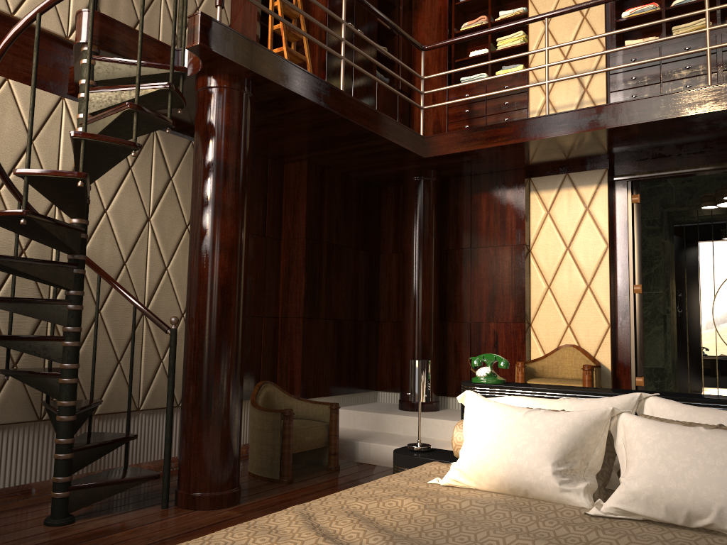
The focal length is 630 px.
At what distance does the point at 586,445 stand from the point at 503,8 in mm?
4866

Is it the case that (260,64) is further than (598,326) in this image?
No

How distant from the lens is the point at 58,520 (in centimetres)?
277

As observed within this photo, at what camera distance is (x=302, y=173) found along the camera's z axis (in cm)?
488

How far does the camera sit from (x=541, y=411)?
6.43 feet

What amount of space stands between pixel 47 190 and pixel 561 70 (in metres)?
3.91

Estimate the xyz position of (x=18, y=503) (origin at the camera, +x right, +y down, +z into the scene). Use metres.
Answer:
(-1.71, 1.14, 3.11)

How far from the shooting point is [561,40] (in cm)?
500

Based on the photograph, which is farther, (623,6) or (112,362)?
(623,6)

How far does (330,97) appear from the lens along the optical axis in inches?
149

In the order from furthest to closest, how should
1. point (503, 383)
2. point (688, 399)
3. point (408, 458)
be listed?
point (503, 383) → point (408, 458) → point (688, 399)

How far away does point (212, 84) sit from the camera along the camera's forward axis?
10.7 feet

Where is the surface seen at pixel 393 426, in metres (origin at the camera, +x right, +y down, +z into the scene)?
(0.22, 1.15, 4.68)

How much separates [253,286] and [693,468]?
11.4ft

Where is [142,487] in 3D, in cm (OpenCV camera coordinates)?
(-122, 119, 347)

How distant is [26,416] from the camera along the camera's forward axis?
10.7 ft

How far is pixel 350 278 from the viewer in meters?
5.28

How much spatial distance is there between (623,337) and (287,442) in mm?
2615

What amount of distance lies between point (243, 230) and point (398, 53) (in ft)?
10.5

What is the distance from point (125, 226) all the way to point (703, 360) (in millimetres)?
5217

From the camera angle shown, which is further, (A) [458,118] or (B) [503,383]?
(A) [458,118]

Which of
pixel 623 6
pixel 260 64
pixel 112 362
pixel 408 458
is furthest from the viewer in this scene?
pixel 623 6

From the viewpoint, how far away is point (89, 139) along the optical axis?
2588 mm
